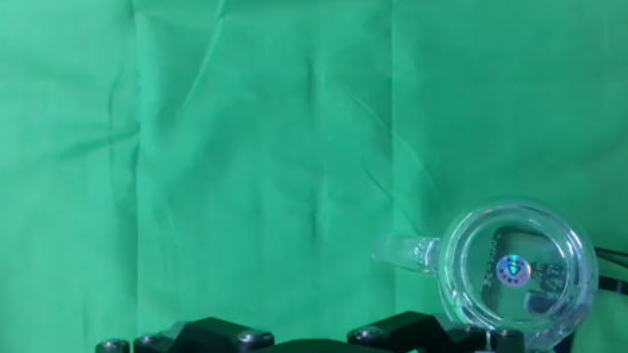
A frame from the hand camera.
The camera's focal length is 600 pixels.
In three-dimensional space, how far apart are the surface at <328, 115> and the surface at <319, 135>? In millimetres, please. Roughly 16 millimetres
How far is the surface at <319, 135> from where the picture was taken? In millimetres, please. Roughly 424 millimetres
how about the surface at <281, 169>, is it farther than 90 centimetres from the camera No
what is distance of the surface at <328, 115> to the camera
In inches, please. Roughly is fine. Roughly 17 inches
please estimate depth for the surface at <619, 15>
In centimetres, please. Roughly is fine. Roughly 42 centimetres
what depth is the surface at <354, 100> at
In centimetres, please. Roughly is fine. Roughly 42 centimetres
